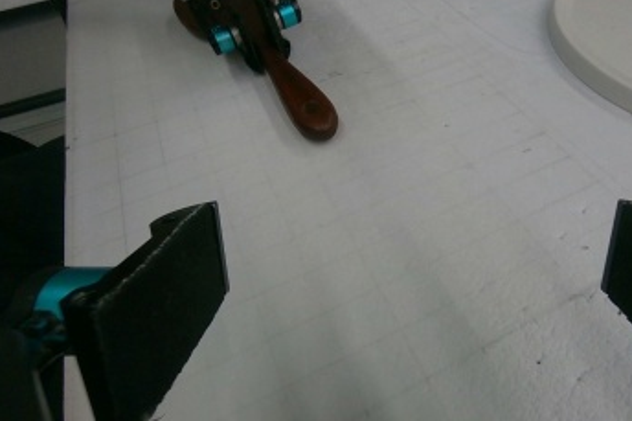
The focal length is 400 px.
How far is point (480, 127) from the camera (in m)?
0.22
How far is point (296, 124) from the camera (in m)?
0.22
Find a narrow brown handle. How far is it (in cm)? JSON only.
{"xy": [309, 109], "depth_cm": 21.8}
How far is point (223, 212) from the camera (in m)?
0.19
